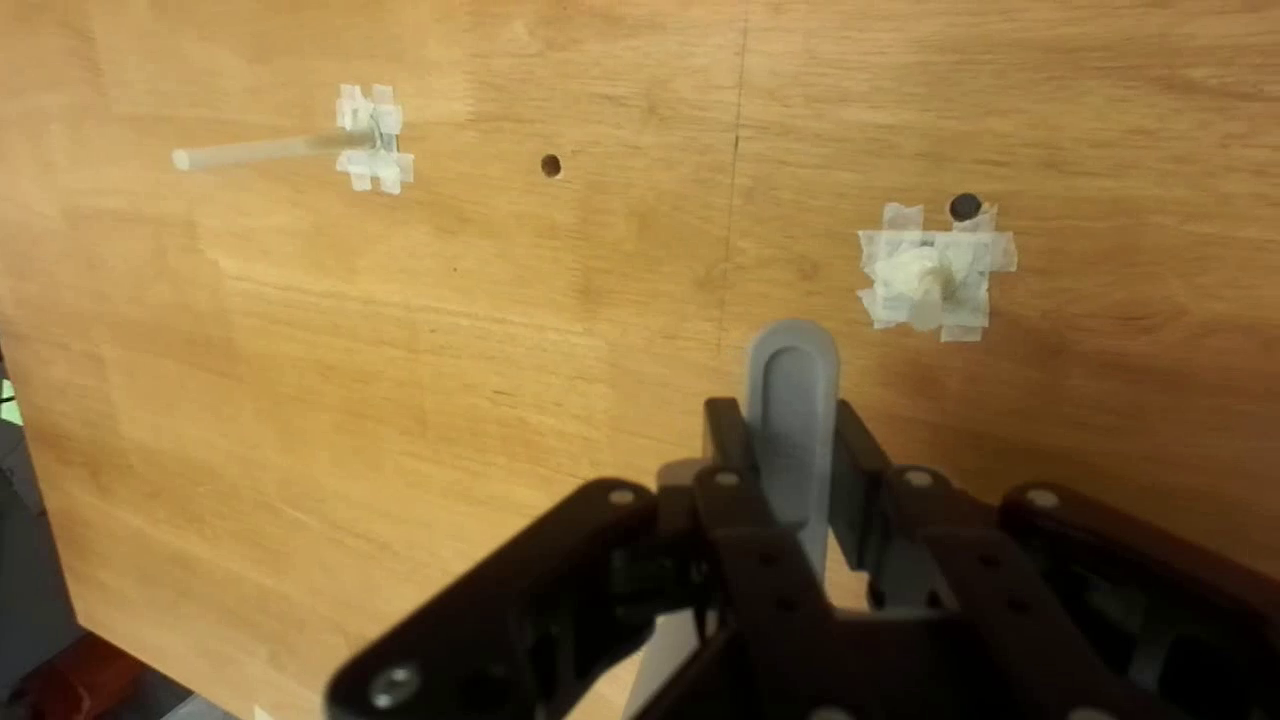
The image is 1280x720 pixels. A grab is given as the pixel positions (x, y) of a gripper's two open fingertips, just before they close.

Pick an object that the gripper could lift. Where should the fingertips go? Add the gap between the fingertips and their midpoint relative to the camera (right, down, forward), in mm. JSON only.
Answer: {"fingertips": [[246, 184], [249, 112]], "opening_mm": 29, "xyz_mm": [-153, -83, 284]}

